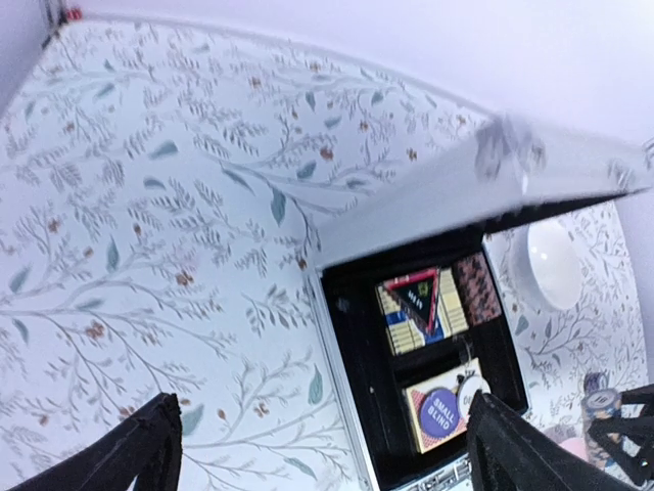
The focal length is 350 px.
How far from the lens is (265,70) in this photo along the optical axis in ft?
1.302

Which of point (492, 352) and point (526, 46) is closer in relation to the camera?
point (492, 352)

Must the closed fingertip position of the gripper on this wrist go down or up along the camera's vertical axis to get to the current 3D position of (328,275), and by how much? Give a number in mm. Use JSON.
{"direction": "up", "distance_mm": 23}

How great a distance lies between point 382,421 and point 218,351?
15.1cm

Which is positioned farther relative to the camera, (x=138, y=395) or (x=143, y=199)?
(x=143, y=199)

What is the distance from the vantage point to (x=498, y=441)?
2.83 inches

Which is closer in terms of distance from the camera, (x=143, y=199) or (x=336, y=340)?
(x=336, y=340)

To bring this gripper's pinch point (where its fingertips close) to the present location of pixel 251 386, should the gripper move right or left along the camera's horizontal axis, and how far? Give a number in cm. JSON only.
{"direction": "left", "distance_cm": 5.9}

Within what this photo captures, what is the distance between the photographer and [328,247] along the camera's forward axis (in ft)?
0.831

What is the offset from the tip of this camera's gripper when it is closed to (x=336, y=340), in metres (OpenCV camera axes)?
(0.010, 0.027, 0.176)

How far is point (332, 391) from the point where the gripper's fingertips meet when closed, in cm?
20.7

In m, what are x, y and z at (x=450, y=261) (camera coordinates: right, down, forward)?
(0.127, 0.020, 0.334)

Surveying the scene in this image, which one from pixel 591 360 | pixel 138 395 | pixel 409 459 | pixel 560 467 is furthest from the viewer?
pixel 591 360

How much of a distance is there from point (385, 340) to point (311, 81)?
0.321m

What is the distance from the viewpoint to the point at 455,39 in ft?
1.405

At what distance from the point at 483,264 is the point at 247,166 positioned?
0.263m

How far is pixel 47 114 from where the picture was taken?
283mm

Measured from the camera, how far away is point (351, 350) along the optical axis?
27.5 cm

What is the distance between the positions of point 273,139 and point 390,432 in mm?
309

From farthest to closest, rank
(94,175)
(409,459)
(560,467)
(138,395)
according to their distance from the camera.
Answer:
(94,175), (409,459), (138,395), (560,467)

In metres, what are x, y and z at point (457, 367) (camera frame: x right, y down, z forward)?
(0.128, 0.121, 0.302)

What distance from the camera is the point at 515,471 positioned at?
6.2cm

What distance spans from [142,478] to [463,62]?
0.590 meters

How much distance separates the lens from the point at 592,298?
45.7cm

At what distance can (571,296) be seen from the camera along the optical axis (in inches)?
13.93

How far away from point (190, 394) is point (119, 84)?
0.337 meters

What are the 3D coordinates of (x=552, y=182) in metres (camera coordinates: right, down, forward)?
(0.083, -0.021, 0.106)
